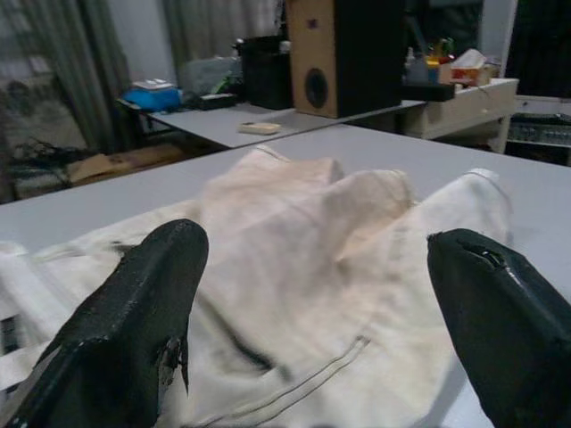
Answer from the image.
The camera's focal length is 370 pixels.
Distance (pixel (63, 273), pixel (249, 218)) (mm):
186
pixel (392, 358) to pixel (500, 308) dist (mm):
183
farther item, pixel (487, 246) vs pixel (338, 98):
pixel (338, 98)
camera range to pixel (392, 358) (mm):
234
camera range to pixel (249, 218) (mm):
377
measured depth of pixel (63, 273) (mm):
346
which farther pixel (384, 413) or pixel (500, 308):
pixel (384, 413)
